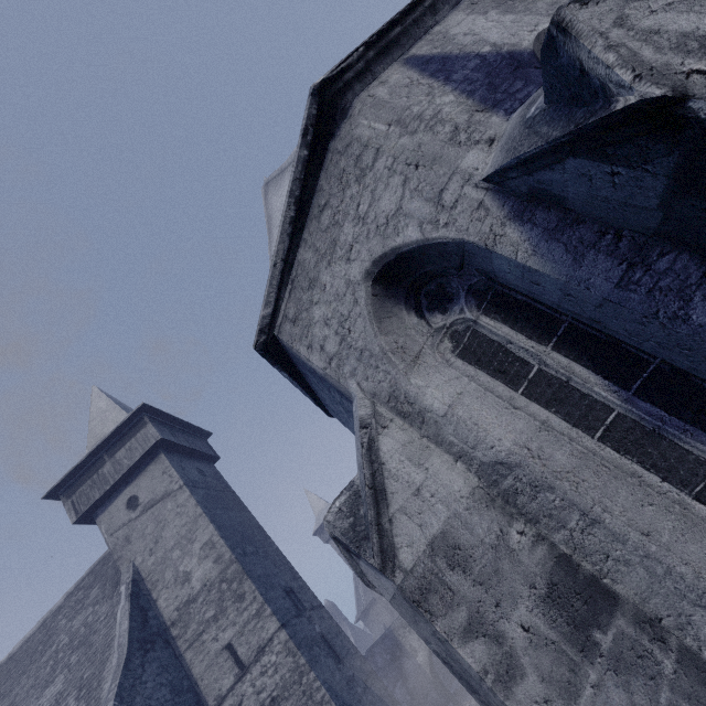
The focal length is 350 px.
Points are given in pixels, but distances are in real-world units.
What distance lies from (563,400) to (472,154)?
215 cm

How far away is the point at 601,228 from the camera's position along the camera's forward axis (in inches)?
90.6

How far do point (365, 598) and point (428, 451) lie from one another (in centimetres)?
4305

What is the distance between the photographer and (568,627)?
241 centimetres

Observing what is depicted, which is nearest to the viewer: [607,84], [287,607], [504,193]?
[607,84]

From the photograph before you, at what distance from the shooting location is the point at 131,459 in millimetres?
12422

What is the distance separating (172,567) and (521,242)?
13.0 m

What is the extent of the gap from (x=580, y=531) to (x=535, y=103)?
298 cm

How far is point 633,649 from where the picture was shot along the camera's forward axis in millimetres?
2344

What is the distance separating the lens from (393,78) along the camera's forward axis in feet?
11.4

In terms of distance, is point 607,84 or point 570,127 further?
point 570,127

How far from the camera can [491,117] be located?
2869mm

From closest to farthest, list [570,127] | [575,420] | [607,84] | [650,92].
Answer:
[650,92] → [607,84] → [570,127] → [575,420]

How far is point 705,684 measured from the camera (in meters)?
2.24

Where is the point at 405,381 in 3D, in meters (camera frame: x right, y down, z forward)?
(0.50, 0.27, 3.36)

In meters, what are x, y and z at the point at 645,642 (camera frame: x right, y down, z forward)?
(1.97, 1.95, 2.37)

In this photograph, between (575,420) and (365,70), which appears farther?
(365,70)

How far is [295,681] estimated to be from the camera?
884cm

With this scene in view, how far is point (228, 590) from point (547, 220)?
12.0 meters

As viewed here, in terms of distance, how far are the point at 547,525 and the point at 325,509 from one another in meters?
40.5

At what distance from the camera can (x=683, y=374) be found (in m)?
2.51

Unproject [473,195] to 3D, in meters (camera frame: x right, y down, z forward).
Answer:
(0.95, -1.23, 2.76)

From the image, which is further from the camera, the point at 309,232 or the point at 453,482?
the point at 309,232
